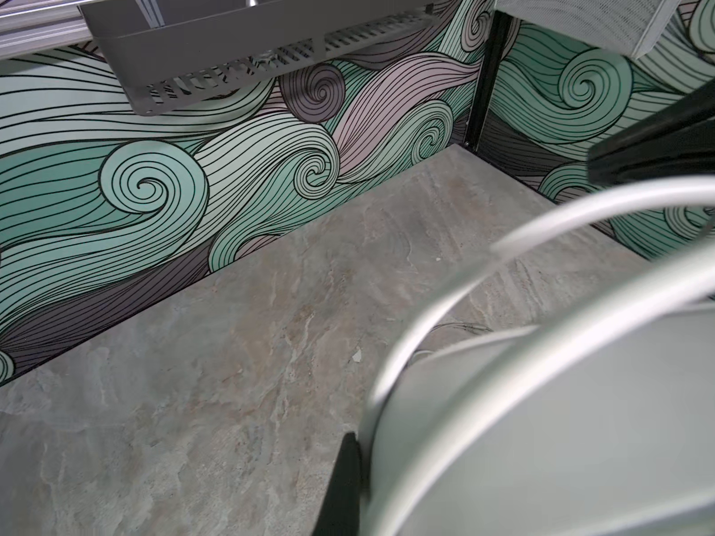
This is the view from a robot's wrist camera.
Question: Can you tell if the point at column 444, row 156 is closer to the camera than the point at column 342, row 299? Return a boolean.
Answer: false

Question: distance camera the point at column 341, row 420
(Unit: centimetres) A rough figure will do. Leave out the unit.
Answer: 44

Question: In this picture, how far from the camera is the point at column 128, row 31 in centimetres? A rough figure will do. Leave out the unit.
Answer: 34

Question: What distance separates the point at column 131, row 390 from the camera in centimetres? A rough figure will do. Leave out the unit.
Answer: 48

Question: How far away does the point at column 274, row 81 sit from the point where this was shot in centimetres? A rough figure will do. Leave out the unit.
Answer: 50

